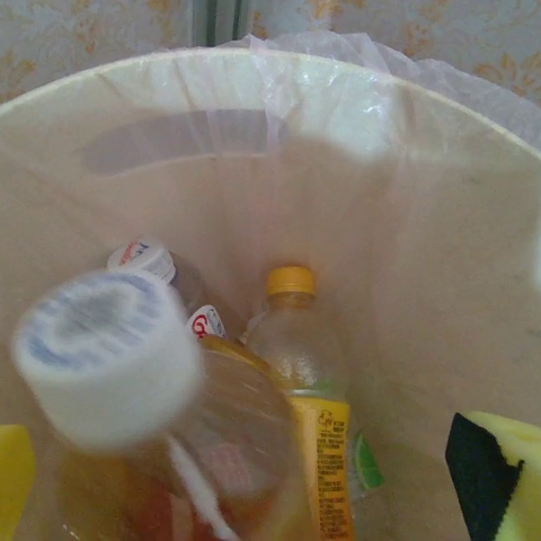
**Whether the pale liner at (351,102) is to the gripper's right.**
Yes.

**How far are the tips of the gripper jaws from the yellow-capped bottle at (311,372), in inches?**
Approximately 6.2 in.

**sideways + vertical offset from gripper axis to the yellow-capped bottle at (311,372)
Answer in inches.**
1.6 in to the right / 3.3 in down.

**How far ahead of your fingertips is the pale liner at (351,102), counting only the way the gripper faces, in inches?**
Approximately 4.3 in.

